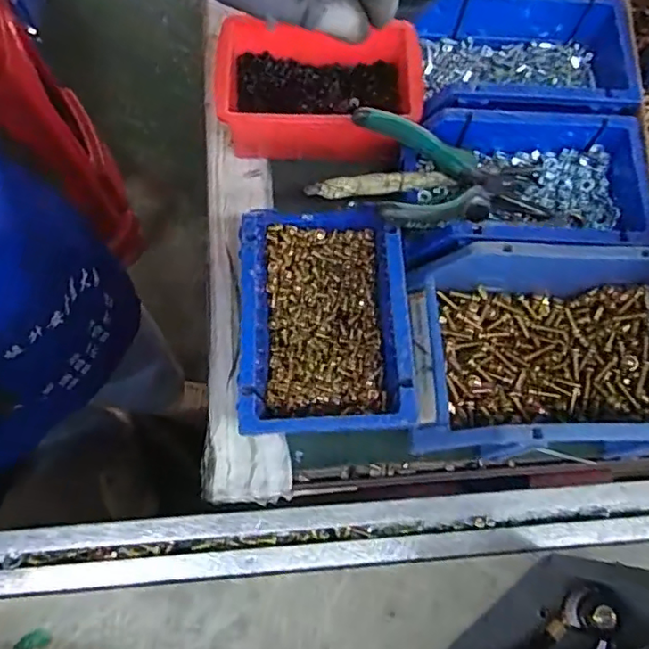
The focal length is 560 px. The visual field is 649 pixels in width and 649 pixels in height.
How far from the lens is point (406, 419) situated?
1.000 feet

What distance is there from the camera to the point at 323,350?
367mm

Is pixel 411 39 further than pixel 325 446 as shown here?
Yes

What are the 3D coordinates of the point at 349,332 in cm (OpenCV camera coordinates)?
(1.7, 0.6, 38.1)

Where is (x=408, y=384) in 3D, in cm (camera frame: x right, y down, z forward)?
(4.7, 3.4, 31.1)

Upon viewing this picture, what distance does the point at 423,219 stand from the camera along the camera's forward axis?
0.337 metres

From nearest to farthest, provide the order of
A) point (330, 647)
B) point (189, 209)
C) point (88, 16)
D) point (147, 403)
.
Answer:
1. point (330, 647)
2. point (147, 403)
3. point (189, 209)
4. point (88, 16)

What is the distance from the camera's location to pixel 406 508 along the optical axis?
38.7 centimetres

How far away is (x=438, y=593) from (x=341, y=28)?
350 millimetres

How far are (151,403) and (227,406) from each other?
2.318 feet

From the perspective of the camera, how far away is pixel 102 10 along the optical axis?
56.62 inches

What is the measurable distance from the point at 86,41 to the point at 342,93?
4.109 ft

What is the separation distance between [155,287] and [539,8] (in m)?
0.969

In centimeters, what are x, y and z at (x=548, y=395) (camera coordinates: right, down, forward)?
(14.8, 4.7, 36.8)

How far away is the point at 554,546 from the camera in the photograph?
0.384 meters

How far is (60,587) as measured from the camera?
36.4 centimetres

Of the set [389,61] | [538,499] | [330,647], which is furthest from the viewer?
[389,61]

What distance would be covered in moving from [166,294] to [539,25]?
94.9 centimetres

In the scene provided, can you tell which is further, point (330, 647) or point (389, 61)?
point (389, 61)

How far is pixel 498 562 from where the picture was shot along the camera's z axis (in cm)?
37.9

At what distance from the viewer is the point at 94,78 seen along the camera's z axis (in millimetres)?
1375

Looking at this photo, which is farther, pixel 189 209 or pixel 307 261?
pixel 189 209

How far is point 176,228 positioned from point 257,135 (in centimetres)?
91.4
